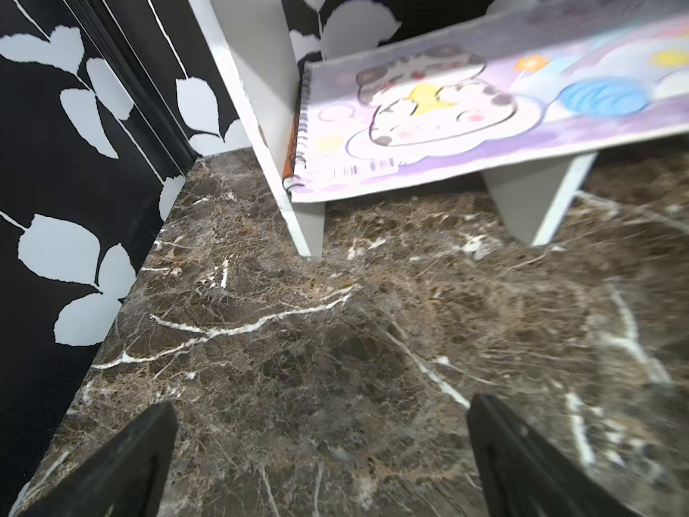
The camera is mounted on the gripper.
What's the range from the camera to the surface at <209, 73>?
0.420 m
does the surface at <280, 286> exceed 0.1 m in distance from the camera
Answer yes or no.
yes
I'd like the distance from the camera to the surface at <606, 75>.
0.187 m
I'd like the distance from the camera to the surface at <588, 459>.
0.190 m
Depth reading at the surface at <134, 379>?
0.264 m
